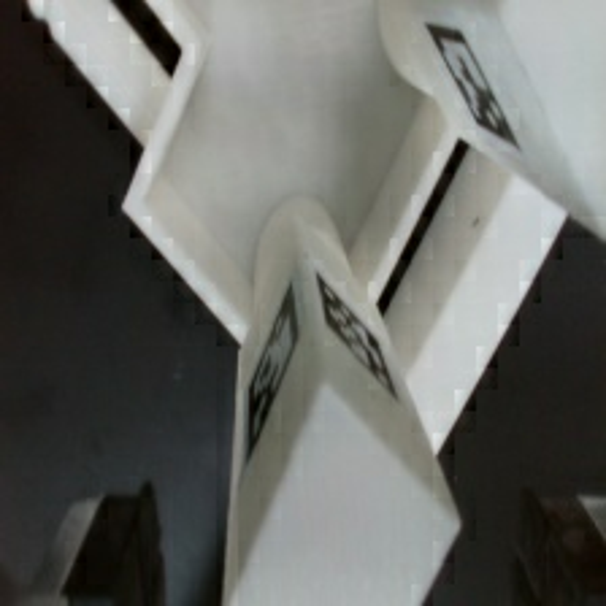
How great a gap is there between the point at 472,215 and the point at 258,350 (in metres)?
0.08

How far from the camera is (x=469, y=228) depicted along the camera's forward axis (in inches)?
5.77

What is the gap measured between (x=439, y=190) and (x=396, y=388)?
3.16 inches

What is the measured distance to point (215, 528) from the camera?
183 millimetres

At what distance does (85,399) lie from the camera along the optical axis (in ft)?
0.54

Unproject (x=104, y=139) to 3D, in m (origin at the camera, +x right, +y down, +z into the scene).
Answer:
(-0.069, -0.030, 0.146)

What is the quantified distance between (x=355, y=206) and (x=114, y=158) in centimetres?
8.6

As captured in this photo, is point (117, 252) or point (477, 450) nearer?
point (117, 252)

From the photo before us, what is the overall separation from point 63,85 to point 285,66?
73 mm

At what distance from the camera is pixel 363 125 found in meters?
0.15

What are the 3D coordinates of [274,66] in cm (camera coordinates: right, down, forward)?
(-1.1, -4.5, 14.7)

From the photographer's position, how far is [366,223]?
162 millimetres

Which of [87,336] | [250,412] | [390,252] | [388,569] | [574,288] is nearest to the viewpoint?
[388,569]

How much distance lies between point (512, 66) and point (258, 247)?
0.10 metres

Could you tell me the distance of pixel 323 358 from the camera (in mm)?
76

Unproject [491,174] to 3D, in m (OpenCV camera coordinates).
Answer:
(0.063, -0.024, 0.146)

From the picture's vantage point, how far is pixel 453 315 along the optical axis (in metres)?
0.14

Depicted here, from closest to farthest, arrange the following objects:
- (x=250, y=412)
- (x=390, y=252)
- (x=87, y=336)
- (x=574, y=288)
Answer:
1. (x=250, y=412)
2. (x=390, y=252)
3. (x=87, y=336)
4. (x=574, y=288)

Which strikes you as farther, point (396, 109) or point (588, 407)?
point (588, 407)

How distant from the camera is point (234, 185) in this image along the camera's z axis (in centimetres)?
15.4

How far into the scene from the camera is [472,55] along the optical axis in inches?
3.42

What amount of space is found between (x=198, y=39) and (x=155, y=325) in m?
0.07

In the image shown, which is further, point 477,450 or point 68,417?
point 477,450
